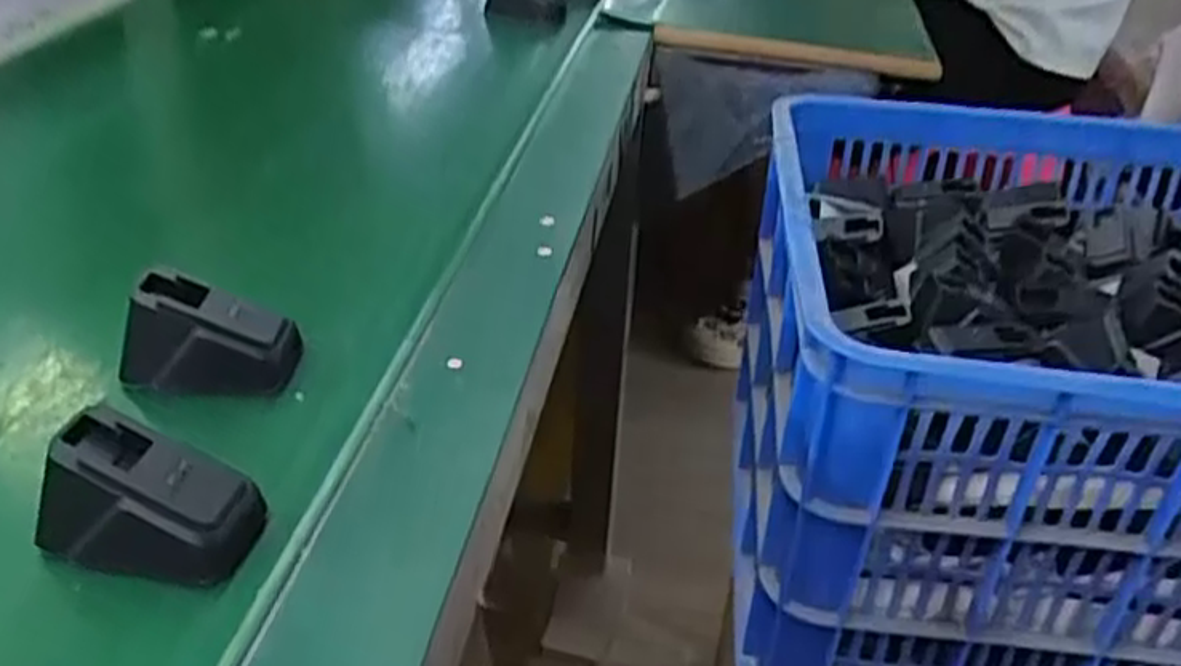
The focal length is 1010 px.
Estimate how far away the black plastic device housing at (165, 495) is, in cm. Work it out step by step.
Edge pixels: (48, 448), (253, 547)
Physical size ~ 7.7 cm
Apparent size = sqrt((253 - 48)**2 + (547 - 448)**2) = 228 px
Depth = focal length * physical size / apparent size = 1010 * 7.7 / 228 = 34.1 cm
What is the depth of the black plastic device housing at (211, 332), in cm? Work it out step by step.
Edge pixels: (122, 345), (303, 345)
Physical size ~ 7.6 cm
Apparent size = 303 - 122 = 181 px
Depth = focal length * physical size / apparent size = 1010 * 7.6 / 181 = 42.4 cm
